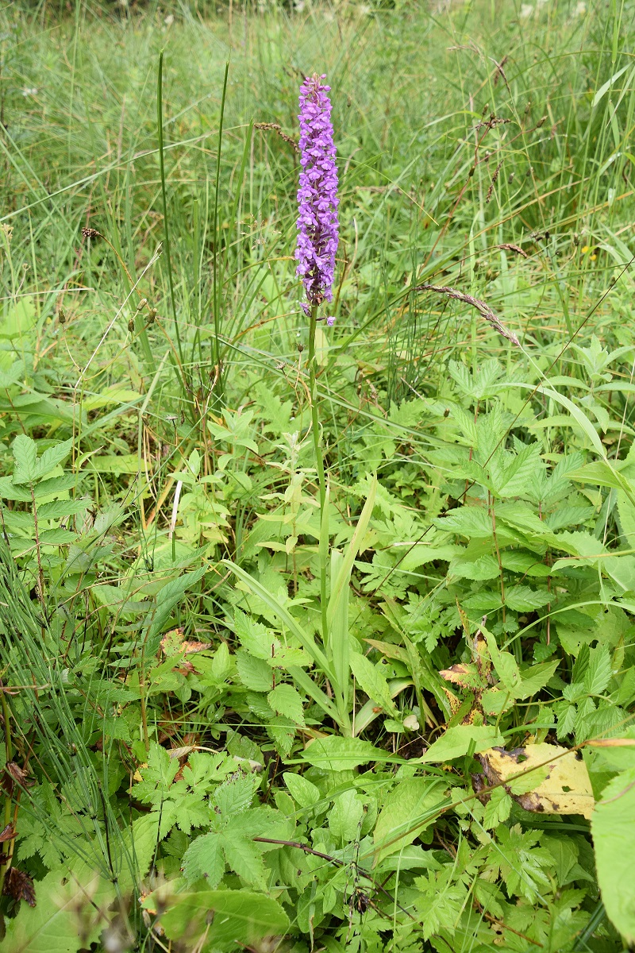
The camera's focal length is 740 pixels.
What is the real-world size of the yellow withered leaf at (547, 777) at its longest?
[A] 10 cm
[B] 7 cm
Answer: [B]
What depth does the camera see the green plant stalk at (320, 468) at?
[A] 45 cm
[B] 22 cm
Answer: [A]
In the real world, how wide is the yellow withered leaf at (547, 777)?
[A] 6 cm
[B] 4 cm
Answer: [B]
